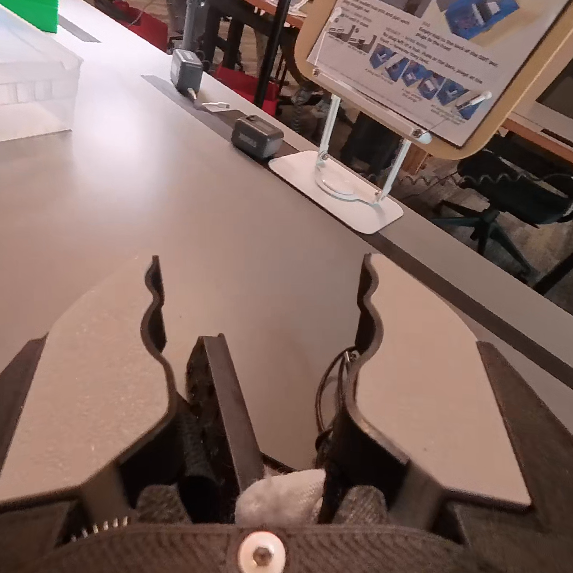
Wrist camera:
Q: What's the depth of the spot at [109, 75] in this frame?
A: 75.0 cm.
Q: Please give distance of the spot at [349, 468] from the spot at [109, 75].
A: 88.1 cm.
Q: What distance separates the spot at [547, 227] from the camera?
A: 304.9 cm.
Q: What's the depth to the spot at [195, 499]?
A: 27.0 cm.
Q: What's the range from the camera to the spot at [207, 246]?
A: 49.2 cm.
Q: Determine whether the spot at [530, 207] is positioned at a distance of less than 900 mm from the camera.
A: No.
